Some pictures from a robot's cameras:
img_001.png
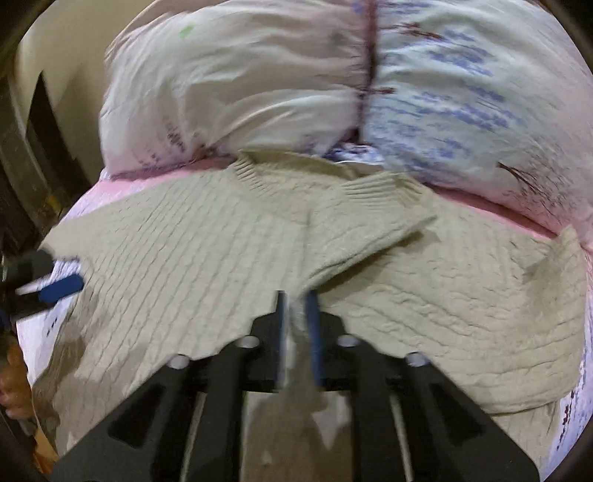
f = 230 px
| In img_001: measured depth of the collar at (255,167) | 0.242 metres. |
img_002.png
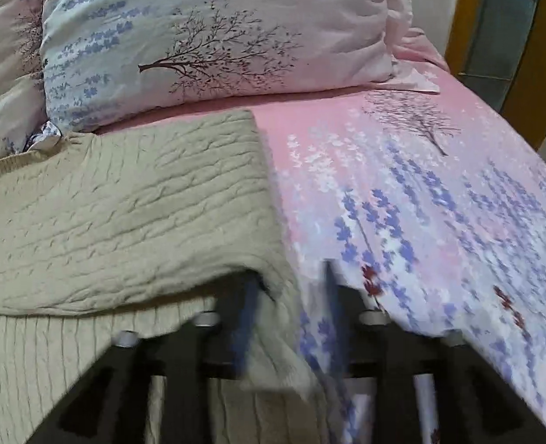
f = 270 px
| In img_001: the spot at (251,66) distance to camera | 0.183 metres. |
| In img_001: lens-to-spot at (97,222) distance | 0.218 metres. |
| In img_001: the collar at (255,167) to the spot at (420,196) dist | 0.173 metres. |
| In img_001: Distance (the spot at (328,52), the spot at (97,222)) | 0.345 metres. |
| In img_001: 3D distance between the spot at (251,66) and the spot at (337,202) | 0.168 metres. |
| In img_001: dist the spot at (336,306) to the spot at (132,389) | 0.128 metres. |
